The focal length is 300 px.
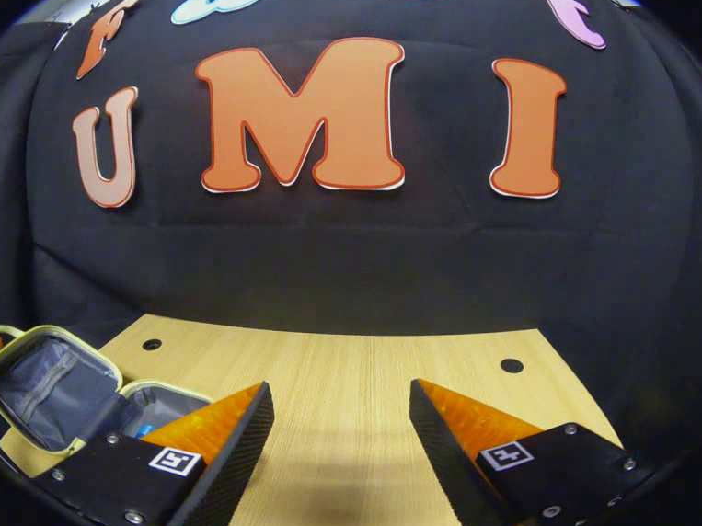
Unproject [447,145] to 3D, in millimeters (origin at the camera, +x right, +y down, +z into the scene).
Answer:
(159, -215, 428)

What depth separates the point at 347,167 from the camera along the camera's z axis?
1.488 feet

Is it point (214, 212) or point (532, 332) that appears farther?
point (532, 332)

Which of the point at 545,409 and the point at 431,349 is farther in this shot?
the point at 431,349

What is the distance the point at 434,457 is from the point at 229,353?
0.59 metres

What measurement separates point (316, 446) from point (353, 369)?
0.21 m

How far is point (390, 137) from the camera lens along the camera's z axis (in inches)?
16.83

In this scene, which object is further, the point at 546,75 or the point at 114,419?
the point at 546,75

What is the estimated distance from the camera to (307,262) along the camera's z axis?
55.1 cm

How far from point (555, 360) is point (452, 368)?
0.854ft

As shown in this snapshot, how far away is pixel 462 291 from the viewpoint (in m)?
0.57

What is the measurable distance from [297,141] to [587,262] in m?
0.66

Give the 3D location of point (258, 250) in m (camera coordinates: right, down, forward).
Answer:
(-0.177, -0.027, 0.542)

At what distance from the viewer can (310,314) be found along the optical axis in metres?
0.62

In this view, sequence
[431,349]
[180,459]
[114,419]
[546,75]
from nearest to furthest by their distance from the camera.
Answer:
1. [180,459]
2. [114,419]
3. [546,75]
4. [431,349]

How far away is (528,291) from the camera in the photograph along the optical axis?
0.56 metres

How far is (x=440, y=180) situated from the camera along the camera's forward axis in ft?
1.50

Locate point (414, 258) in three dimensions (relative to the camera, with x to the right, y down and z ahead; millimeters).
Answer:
(117, -8, 534)

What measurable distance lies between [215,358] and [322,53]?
0.70 m

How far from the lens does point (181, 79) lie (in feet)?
1.24

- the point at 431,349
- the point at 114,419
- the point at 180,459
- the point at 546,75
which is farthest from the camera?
the point at 431,349

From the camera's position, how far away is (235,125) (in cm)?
42.3

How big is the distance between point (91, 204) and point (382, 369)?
2.641ft
